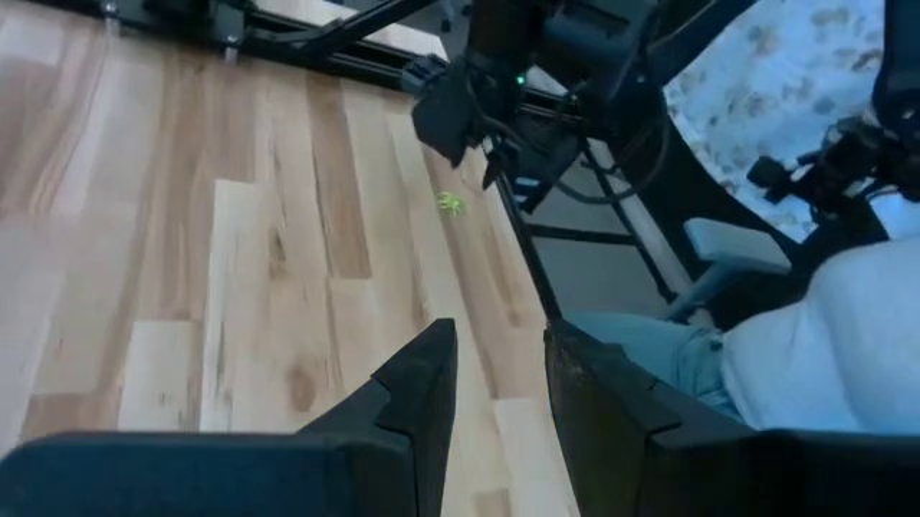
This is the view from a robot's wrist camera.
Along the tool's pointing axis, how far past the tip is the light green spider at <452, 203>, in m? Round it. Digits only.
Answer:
0.43
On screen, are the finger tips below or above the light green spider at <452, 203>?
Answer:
below
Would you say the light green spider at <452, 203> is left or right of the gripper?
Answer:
left
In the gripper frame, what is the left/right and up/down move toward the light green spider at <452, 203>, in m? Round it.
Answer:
0.02 to the left; 0.06 down
